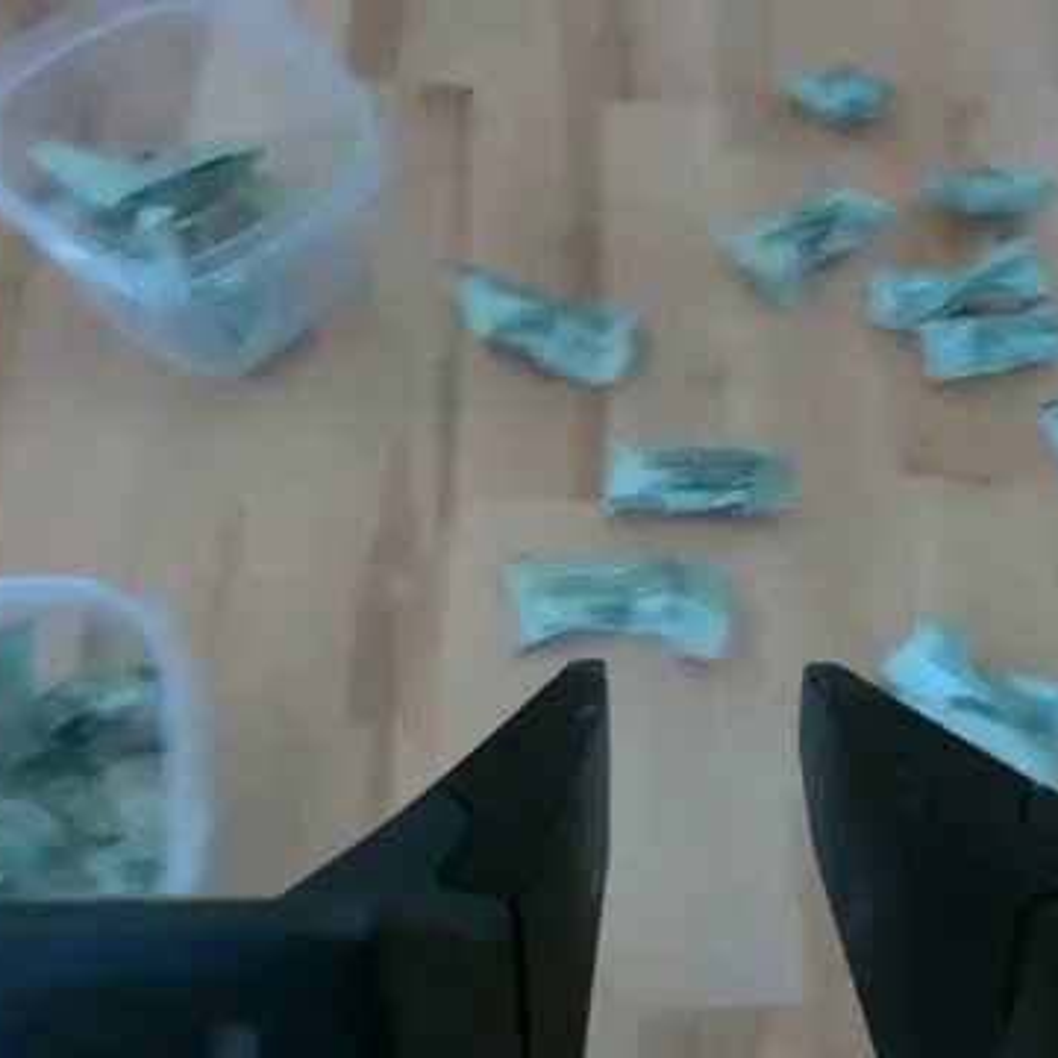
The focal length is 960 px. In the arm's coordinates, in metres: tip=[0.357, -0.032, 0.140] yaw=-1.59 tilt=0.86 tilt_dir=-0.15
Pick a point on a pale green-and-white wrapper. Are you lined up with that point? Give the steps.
Pale green-and-white wrapper: pixel (586, 598)
Spot straight below the gripper: (586, 887)
Offset right in the picture ≈ -0.002 m
Offset up in the picture ≈ 0.068 m
Picture right, in the arm's axes = (cos(yaw), sin(yaw)) = (cos(-1.59), sin(-1.59)) = (-0.019, -1.000)
Picture up, in the arm's axes = (-sin(yaw), cos(yaw)) = (1.000, -0.019)
Move = offset right · picture right + offset up · picture up = -0.002 · (-0.019, -1.000) + 0.068 · (1.000, -0.019) = (0.068, 0.001) m
New position = tip + move = (0.357, -0.032) + (0.068, 0.001) = (0.425, -0.031) m
Length of the move = √(0.068² + 0.001²) = 0.068 m
Lined up (within 0.02 m)? 0.068 ≥ 0.02, so no
